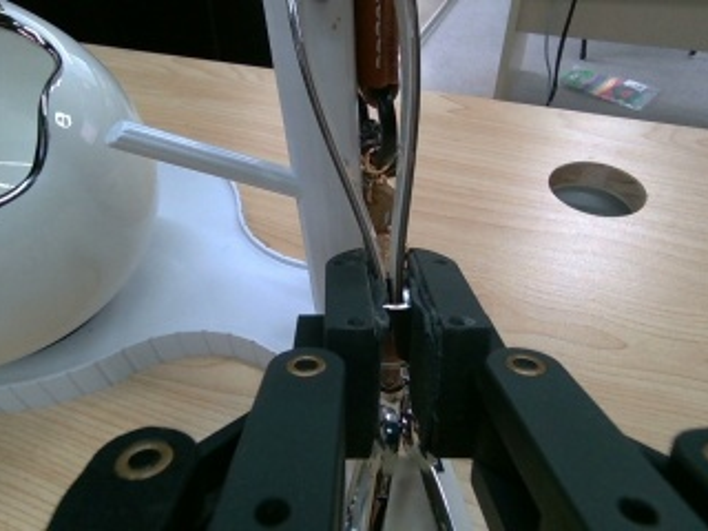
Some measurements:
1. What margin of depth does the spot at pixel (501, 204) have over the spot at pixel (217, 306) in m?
~0.060 m.
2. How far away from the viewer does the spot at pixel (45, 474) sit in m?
~0.163 m.
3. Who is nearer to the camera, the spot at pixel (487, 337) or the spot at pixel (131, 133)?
The spot at pixel (487, 337).
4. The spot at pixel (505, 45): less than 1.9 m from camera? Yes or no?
Yes.
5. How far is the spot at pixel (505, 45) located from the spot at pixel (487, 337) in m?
~1.434 m.
